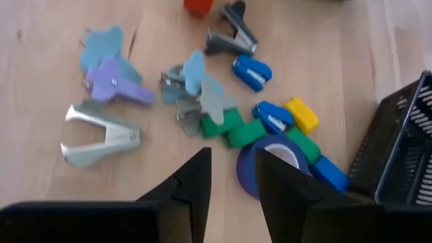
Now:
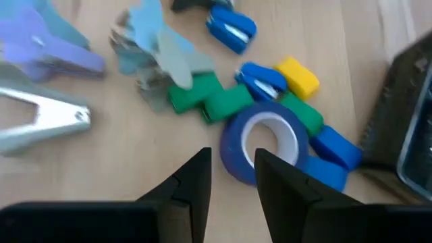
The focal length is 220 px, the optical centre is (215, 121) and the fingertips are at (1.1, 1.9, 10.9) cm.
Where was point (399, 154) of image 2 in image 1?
[379, 181]
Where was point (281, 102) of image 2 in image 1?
[288, 135]
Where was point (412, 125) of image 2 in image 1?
[391, 156]
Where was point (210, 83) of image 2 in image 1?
[234, 117]
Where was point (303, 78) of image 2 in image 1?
[306, 116]
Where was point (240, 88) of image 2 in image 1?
[256, 122]
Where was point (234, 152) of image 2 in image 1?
[248, 173]
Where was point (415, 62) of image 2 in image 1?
[398, 102]
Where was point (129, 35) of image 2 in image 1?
[175, 77]
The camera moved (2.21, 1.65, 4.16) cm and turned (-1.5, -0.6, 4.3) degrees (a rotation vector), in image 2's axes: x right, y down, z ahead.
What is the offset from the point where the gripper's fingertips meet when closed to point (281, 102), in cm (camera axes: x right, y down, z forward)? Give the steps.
In image 1: (288, 135)
Lens distortion: small
Corrected for the turn = (288, 135) rotated by (1.5, 0.6, -4.3) degrees = (291, 124)
Shift in y = 124 − 102 = 22 px
Pixels from centre = 124 − 121 = 3 px
Depth = (focal length × move down − pixels from centre × move ahead) / shift = (220 × 1.65 − 3 × 4.16) / 22 = (363 − 12.48) / 22 = 350.52 / 22 = 15.9 cm
Right of the camera = (x − centre x) × depth / focal length = (281 − 215) × 15.9 / 220 = 4.8 cm
Down from the camera = (y − centre y) × depth / focal length = (102 − 121) × 15.9 / 220 = -1.4 cm
Offset = (right, down, depth) − fingertips = (4.8, -1.4, 15.9) − (1.1, 1.9, 10.9) = (3.7, -3.3, 5.0) cm
Between the fingers? no
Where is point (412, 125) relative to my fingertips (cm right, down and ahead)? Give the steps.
In image 1: (391, 156)
Lens distortion: small, but the parallax is too slight for a reliable depth
Depth ≈ 14.9 cm
Right of the camera ≈ 13.5 cm
Down from the camera ≈ 0.3 cm
Offset = (right, down, depth) − fingertips = (13.5, 0.3, 14.9) − (1.1, 1.9, 10.9) = (12.4, -1.6, 4.0) cm
Between the fingers? no
